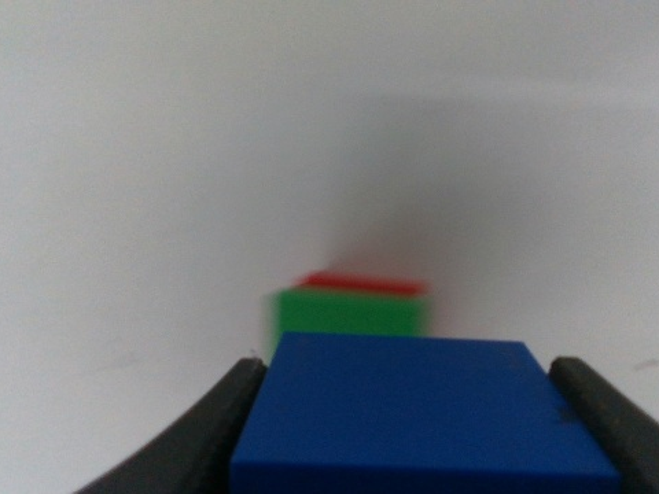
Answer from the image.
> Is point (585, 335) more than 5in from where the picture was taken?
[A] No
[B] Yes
[B]
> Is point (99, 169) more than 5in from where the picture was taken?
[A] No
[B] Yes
[B]
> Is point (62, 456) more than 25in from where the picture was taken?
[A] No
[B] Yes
[A]
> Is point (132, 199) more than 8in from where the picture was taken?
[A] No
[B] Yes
[B]
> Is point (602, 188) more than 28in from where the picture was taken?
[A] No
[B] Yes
[A]
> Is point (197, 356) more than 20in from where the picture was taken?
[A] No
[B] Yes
[A]
